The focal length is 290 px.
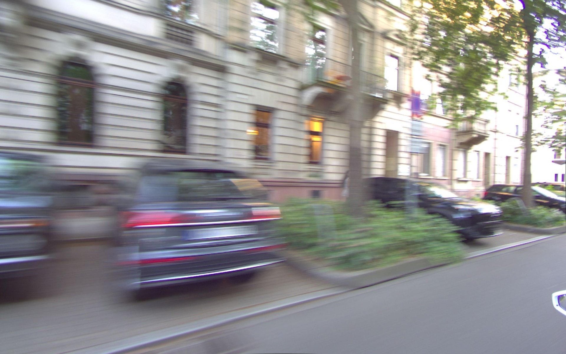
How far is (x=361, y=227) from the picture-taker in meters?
5.04

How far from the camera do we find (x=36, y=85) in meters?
7.09

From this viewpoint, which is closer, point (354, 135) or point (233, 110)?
point (354, 135)

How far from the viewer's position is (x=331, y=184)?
12.5 m

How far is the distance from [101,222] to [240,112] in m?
5.35

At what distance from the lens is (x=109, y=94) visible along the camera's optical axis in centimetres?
795

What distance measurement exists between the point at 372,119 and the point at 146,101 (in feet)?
32.6

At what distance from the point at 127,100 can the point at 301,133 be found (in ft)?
20.3

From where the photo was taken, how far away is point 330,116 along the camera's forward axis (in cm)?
1241

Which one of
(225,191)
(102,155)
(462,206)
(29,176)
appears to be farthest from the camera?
(102,155)

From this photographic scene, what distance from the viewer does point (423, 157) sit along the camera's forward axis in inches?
686

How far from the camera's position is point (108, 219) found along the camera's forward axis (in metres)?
7.75

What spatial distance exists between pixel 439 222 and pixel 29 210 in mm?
6527

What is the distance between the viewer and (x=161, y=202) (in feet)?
9.49

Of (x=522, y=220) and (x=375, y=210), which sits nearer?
(x=375, y=210)

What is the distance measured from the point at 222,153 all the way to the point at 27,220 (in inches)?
275

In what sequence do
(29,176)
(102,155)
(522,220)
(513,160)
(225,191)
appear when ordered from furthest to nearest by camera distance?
(513,160)
(522,220)
(102,155)
(29,176)
(225,191)

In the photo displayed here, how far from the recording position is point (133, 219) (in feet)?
9.45

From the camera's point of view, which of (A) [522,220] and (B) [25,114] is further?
(A) [522,220]

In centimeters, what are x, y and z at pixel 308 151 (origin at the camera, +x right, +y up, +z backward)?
(101, 112, -1238)

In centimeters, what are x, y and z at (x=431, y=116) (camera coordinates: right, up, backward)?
(859, 355, -1707)

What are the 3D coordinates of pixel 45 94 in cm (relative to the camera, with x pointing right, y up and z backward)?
(-601, 204, -729)

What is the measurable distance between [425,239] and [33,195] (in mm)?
6177
